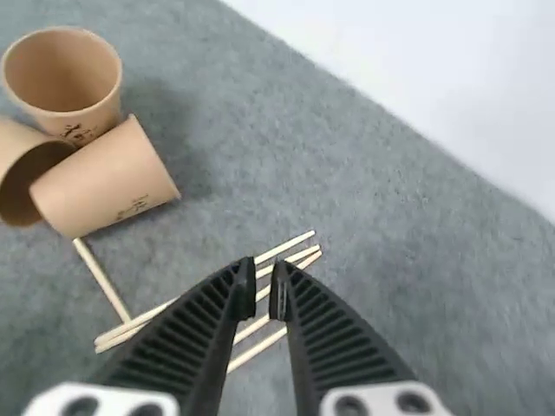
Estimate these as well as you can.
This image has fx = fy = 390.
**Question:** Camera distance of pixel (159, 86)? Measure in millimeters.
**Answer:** Around 373 millimetres.

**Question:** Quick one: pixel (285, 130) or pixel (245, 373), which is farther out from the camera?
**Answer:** My answer is pixel (285, 130).

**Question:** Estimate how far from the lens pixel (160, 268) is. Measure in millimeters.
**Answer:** That's 318 millimetres.

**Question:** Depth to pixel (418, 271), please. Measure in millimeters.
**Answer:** 361 millimetres, roughly.

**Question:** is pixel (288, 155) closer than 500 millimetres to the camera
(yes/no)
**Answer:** yes

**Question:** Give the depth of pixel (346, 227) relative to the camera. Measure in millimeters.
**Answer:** Roughly 361 millimetres.

